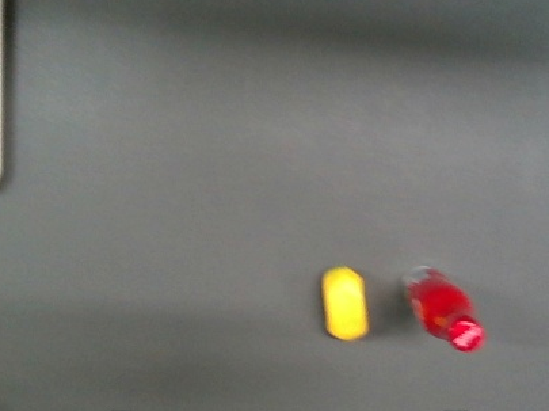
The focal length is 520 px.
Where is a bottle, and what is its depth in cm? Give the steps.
Position in the image: (441, 305)
Edges: (420, 321), (468, 298)
Size in the image = √((468 − 420)² + (321 − 298)²) = 53 px
True size ≈ 4.8 cm
Depth = focal length × true size / size in the image = 520 × 4.8 / 53 = 47.1 cm
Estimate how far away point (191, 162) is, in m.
0.58
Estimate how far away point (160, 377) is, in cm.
61.3
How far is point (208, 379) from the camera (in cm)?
61.3
